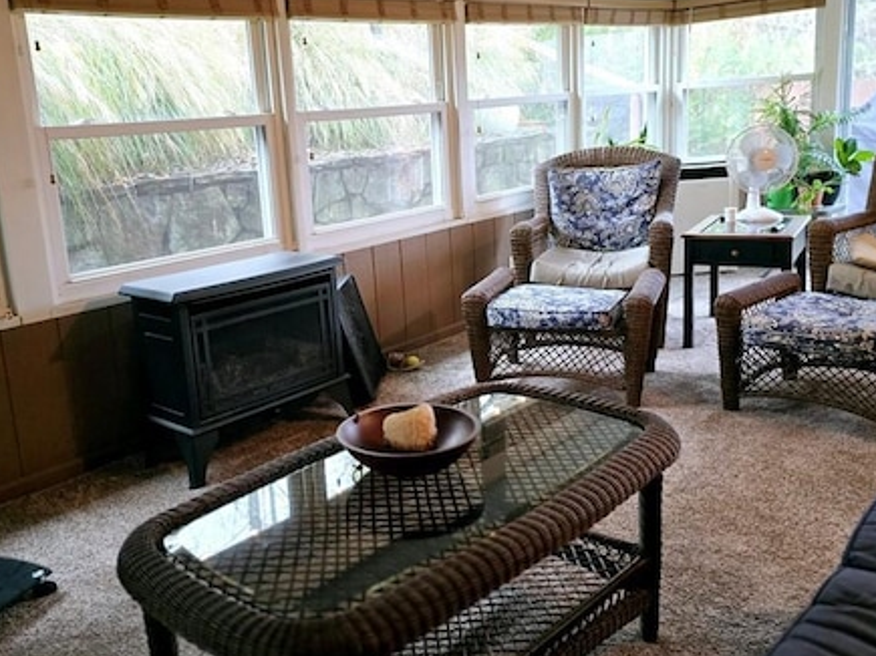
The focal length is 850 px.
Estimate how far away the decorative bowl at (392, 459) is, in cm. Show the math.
Opposite edges: (336, 438), (476, 438)
True size ≈ 29.3 cm
Size in pixels = 476 − 336 = 140 px
Distance from the camera = focal length × true size / size in pixels = 850 × 29.3 / 140 = 177.9 cm
